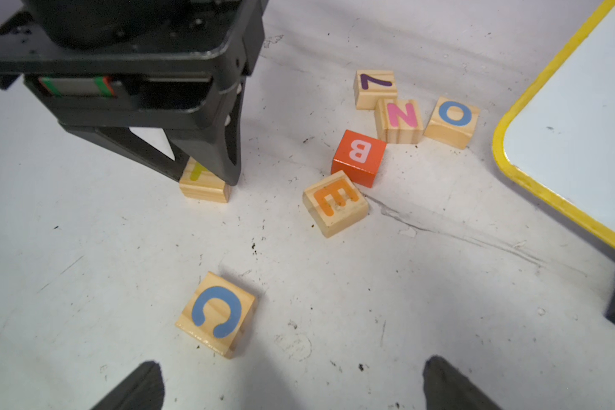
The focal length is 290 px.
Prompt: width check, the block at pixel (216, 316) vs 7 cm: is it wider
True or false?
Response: false

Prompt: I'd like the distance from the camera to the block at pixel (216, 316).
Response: 14.2 cm

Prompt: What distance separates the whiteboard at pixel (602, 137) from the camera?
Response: 15.4 cm

